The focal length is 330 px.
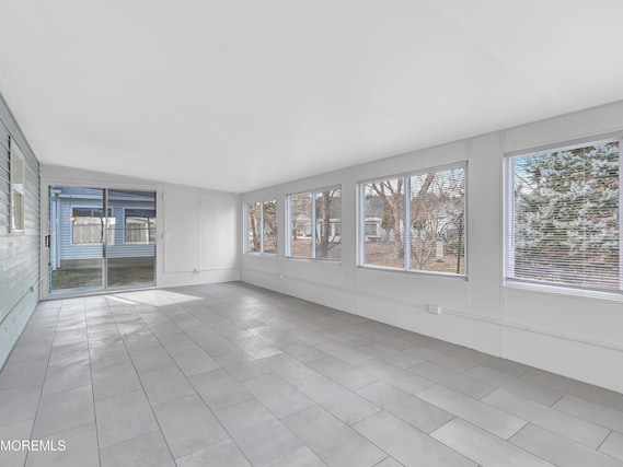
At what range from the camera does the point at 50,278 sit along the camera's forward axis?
597 cm

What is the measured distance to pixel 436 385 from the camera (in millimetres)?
2655

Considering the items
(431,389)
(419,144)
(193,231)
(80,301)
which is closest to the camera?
(431,389)

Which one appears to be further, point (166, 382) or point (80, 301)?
point (80, 301)

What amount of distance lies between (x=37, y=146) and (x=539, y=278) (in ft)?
21.3

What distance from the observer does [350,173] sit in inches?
198

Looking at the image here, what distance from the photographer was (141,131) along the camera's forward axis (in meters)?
3.68

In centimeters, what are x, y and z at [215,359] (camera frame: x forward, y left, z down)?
(319, 94, 123)

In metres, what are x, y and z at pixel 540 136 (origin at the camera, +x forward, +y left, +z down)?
(3.00, -2.07, -0.88)

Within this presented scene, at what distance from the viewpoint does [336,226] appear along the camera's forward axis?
5417mm

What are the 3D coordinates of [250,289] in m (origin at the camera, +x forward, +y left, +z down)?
(7.05, 1.33, 1.21)

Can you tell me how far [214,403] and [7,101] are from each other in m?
3.41

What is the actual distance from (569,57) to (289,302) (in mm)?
4808

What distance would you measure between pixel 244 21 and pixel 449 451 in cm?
262

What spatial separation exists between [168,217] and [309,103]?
5501mm

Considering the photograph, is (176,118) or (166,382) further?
(176,118)

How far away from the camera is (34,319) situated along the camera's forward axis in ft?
15.0

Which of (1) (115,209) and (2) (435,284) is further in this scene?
(1) (115,209)

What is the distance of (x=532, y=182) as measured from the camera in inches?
122

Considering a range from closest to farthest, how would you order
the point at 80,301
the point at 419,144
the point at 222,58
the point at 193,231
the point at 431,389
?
the point at 222,58 < the point at 431,389 < the point at 419,144 < the point at 80,301 < the point at 193,231

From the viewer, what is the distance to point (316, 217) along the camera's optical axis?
590cm

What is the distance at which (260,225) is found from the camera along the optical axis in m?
7.65

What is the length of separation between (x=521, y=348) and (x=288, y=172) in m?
3.99
